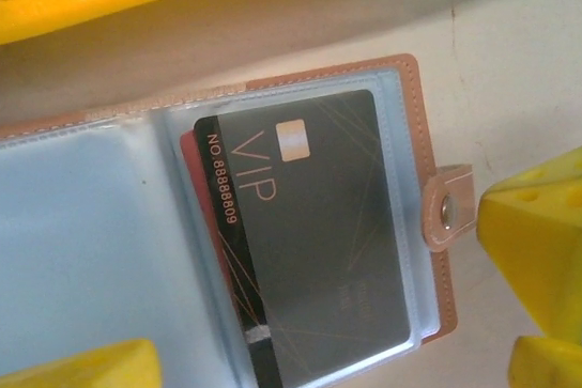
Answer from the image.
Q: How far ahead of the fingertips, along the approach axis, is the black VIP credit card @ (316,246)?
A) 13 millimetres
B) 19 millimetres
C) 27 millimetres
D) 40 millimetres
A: D
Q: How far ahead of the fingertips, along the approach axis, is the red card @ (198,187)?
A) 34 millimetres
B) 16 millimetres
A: A
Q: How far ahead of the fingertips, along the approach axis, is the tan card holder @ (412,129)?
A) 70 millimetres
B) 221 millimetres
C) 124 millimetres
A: A
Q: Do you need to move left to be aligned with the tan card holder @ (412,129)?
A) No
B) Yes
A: A
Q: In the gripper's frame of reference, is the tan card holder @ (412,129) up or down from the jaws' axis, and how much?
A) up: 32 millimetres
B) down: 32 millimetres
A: A
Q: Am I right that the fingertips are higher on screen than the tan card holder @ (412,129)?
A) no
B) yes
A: A
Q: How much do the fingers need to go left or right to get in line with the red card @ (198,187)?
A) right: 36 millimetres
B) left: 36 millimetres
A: B
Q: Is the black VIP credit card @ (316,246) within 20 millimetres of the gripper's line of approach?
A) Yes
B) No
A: A
